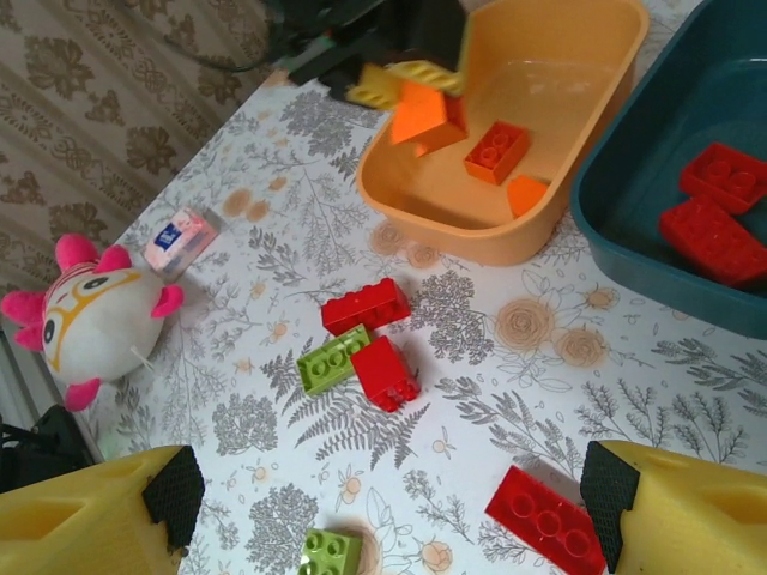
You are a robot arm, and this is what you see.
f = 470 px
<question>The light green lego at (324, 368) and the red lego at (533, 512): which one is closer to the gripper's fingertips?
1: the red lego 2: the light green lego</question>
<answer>1</answer>
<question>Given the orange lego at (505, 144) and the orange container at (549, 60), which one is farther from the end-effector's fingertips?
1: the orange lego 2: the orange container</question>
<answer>2</answer>
